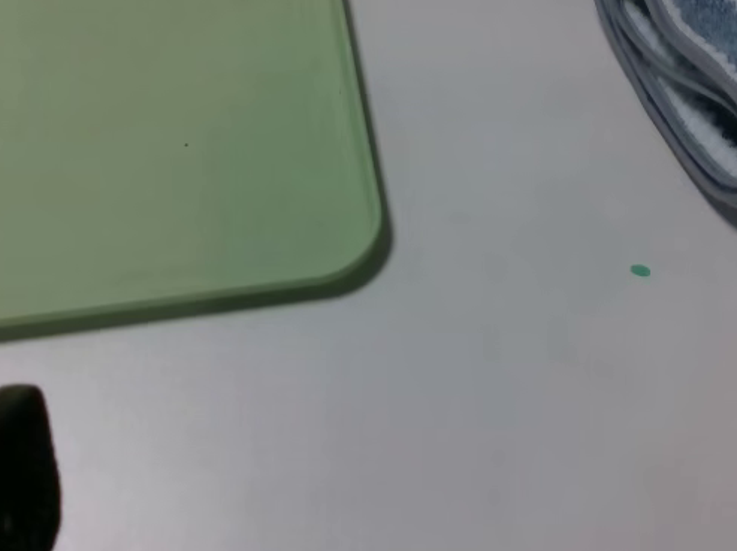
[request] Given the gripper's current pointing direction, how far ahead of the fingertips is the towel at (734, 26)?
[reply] About 33.2 centimetres.
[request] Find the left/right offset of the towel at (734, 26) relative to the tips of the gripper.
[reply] 16.0 centimetres right, approximately.
